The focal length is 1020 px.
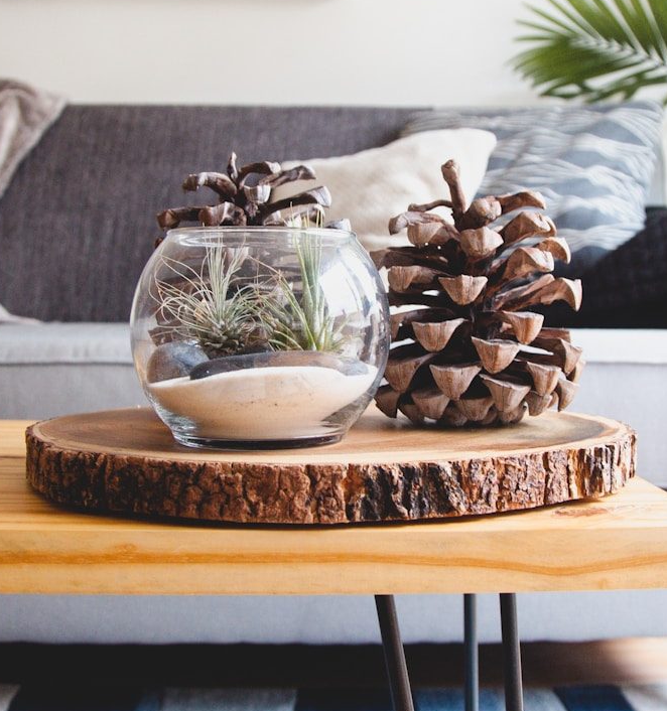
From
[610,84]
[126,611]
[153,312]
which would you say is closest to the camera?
[153,312]

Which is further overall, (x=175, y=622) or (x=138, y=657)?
(x=138, y=657)

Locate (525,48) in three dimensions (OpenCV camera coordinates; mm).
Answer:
(435, -696, 2289)

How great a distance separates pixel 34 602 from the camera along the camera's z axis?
3.77 ft

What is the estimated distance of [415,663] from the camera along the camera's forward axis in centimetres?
135

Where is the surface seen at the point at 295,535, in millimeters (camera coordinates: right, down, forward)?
(-18, 88, 498)

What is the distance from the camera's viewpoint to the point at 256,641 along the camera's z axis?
116 centimetres

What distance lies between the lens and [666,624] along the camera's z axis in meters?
1.16

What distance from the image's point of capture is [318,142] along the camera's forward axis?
188cm

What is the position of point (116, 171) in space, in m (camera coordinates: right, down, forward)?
(-0.40, -0.34, 1.86)

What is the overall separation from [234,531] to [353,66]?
1.97 m

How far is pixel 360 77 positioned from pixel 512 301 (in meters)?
1.71

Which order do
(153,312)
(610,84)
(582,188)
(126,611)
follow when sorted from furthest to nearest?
(610,84) > (582,188) > (126,611) > (153,312)

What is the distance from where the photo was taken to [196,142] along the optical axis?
188 cm

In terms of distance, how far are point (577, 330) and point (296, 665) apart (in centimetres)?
57

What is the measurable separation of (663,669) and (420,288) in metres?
0.84

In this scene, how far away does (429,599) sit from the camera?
1.14 m

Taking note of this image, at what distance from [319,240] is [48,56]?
1.96 m

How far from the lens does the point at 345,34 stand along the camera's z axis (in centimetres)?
231

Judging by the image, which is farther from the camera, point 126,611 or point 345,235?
point 126,611

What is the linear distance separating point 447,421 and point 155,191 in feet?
4.16

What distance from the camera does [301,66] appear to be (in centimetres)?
232

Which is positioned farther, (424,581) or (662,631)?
(662,631)
